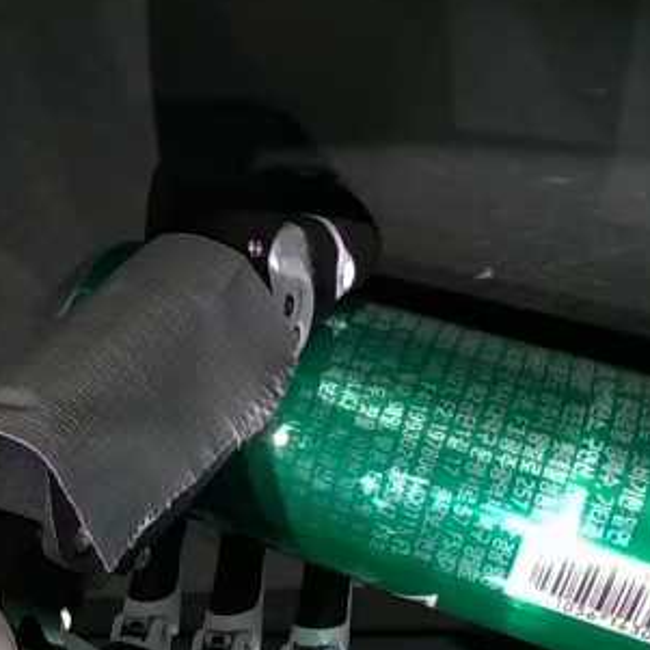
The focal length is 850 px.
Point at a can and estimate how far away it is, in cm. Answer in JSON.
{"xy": [620, 519], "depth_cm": 13.3}
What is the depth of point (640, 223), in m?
0.142
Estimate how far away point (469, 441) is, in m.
0.140
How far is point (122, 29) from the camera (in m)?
0.151
